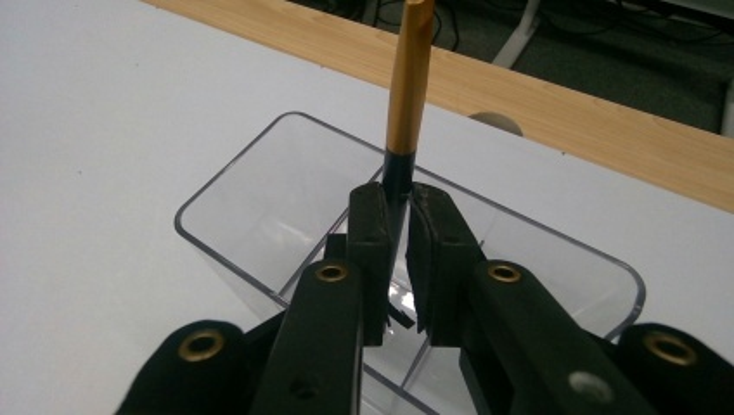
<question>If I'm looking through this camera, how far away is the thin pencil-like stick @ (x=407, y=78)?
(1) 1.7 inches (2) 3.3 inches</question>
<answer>(2)</answer>
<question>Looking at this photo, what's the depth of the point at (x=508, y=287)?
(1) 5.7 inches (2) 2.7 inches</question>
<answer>(2)</answer>
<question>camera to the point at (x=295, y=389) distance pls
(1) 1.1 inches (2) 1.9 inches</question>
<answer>(2)</answer>
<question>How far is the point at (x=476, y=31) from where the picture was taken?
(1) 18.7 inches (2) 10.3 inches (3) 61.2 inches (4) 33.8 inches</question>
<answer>(3)</answer>
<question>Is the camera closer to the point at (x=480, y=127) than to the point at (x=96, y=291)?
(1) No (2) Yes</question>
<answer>(1)</answer>
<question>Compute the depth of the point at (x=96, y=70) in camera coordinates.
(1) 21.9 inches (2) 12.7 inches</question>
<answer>(2)</answer>
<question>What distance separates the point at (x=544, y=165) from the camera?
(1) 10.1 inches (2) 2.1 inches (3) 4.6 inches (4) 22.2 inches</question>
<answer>(1)</answer>
